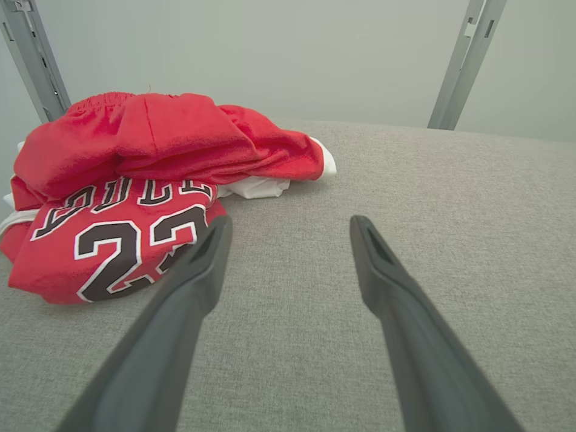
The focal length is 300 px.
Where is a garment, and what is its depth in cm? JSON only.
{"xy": [126, 167], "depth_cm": 22.9}
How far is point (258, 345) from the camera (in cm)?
19.5
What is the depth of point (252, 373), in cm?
18.3
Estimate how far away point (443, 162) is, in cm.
36.6
